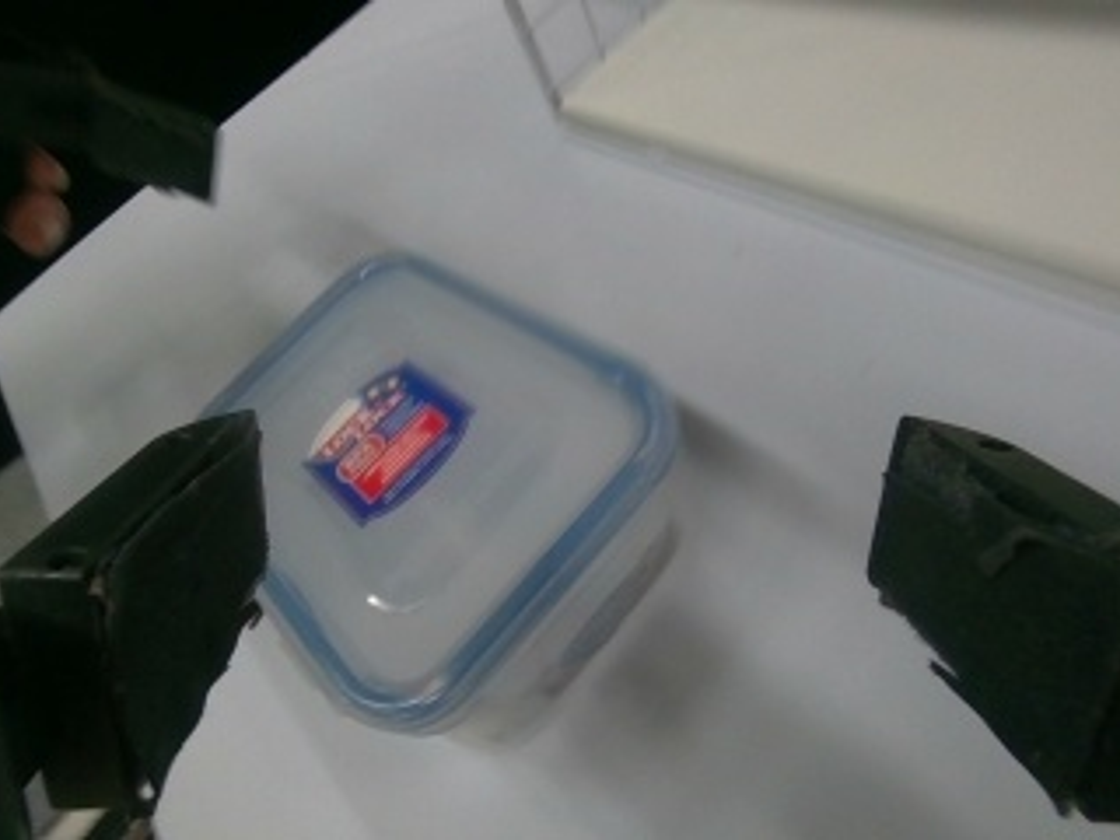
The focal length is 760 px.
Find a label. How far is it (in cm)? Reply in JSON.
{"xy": [386, 442], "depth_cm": 17.8}
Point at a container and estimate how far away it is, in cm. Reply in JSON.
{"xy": [470, 439], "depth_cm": 16.9}
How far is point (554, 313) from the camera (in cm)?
25.4
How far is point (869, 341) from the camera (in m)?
0.200
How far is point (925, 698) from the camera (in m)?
0.150
